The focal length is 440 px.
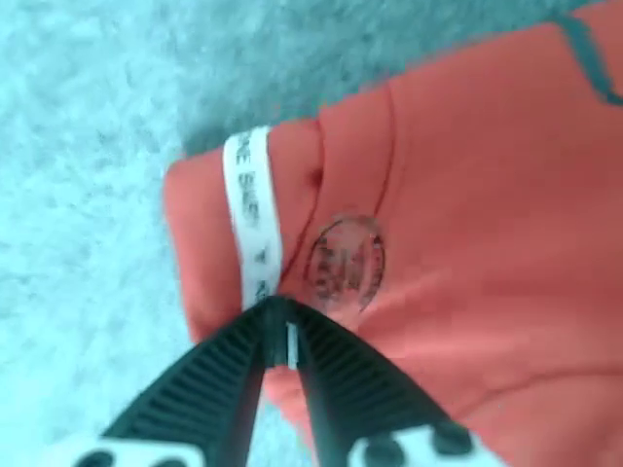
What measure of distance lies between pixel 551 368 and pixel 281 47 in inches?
4.73

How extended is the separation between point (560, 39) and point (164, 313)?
0.132m

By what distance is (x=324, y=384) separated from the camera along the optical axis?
0.314ft

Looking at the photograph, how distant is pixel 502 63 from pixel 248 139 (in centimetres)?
6.4

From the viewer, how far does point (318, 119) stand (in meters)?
0.114

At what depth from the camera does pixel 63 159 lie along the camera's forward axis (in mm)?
122

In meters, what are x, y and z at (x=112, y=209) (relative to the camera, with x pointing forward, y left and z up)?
(0.127, 0.057, 0.007)

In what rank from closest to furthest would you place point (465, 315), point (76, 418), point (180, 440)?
1. point (180, 440)
2. point (465, 315)
3. point (76, 418)

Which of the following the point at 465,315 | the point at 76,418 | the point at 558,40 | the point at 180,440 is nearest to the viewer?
the point at 180,440

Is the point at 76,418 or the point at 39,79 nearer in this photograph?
the point at 39,79

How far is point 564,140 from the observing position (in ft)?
0.365

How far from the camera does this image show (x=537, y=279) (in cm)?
12.3

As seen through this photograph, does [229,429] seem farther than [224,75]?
No

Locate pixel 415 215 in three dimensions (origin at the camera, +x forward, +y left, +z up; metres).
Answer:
(0.118, -0.028, 0.005)

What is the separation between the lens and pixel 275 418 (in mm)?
155

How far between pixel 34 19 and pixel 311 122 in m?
0.073

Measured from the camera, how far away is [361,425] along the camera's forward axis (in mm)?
84

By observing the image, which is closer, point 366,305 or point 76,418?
point 366,305

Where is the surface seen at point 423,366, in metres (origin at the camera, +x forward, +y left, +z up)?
(0.132, -0.034, -0.040)

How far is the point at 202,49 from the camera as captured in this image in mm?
111

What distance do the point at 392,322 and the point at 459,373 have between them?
2.7 cm

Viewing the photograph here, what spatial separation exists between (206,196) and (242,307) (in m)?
0.034

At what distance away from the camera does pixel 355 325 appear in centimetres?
12.9
